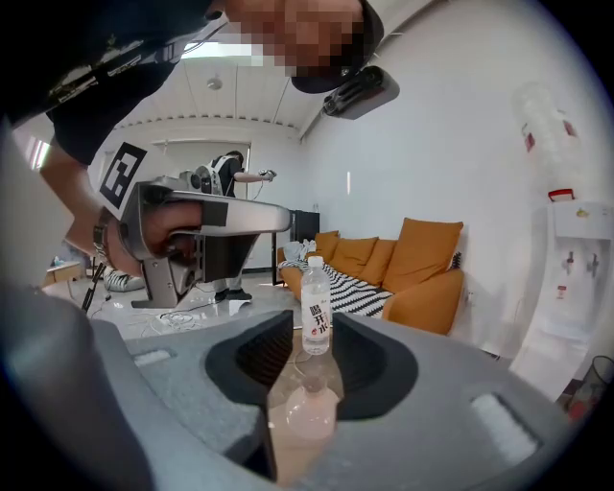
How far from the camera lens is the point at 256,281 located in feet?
7.433

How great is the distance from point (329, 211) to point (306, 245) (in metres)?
0.596

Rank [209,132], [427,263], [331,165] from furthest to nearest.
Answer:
[209,132]
[331,165]
[427,263]

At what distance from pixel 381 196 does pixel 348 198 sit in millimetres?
484

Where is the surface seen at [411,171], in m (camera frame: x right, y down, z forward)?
(0.794, -0.565, 0.925)

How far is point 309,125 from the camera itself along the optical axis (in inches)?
92.56

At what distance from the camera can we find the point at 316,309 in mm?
287

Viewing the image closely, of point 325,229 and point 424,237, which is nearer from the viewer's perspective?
point 424,237

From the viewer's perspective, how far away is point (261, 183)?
8.836 feet

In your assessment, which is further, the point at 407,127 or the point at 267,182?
the point at 267,182

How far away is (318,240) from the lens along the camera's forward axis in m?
2.027

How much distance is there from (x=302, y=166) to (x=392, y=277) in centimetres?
288.6

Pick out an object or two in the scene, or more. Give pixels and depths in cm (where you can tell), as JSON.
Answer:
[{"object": "orange sofa", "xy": [403, 268], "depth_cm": 80.8}, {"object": "small clear water bottle", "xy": [316, 307]}]

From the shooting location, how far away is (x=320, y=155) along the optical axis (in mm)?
2199

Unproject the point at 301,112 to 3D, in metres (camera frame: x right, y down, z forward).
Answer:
(-0.155, -2.532, 2.229)

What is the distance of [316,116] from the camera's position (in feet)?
7.013

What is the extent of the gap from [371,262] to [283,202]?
7.470ft

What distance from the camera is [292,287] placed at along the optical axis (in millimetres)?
1389
